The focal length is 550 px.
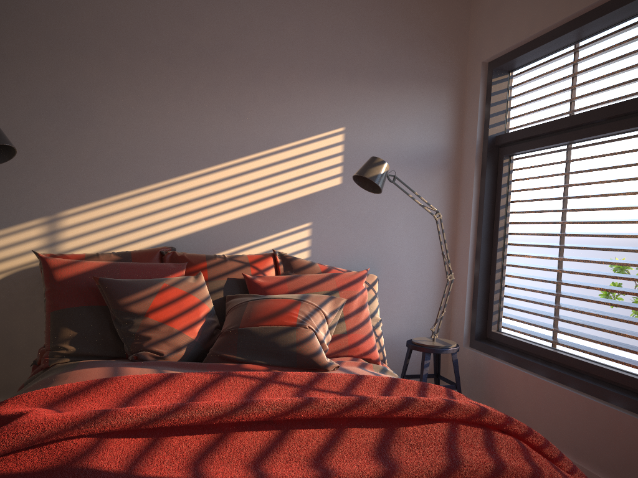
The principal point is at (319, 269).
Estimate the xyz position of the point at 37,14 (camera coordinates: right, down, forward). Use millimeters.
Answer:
(-1611, -1457, 3152)

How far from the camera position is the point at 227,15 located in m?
3.43

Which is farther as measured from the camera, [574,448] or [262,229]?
[262,229]

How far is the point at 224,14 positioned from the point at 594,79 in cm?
218

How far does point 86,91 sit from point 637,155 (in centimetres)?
301

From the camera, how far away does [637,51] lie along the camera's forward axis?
2.68 metres

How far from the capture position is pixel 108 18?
325 cm

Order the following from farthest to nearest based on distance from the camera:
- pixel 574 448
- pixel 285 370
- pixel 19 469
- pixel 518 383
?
pixel 518 383 > pixel 574 448 > pixel 285 370 > pixel 19 469

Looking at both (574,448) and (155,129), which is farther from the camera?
(155,129)

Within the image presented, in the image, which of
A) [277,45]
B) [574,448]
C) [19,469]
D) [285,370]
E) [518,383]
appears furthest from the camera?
[277,45]

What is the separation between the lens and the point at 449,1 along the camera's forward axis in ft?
12.5

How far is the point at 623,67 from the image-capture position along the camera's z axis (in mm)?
2757

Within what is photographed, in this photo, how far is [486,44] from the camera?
365 cm

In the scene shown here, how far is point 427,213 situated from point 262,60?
4.97ft

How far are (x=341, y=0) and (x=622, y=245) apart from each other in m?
2.30

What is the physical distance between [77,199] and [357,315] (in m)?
1.79

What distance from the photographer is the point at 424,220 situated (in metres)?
3.88

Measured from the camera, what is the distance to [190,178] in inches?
136

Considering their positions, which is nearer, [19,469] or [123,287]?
[19,469]

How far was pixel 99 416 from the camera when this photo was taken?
149 cm

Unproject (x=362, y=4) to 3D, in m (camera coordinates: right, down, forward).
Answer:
(0.29, -1.76, 3.65)

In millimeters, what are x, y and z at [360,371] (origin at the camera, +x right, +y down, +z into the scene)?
(195, 483, 2598)

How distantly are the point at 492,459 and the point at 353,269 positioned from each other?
87.4 inches
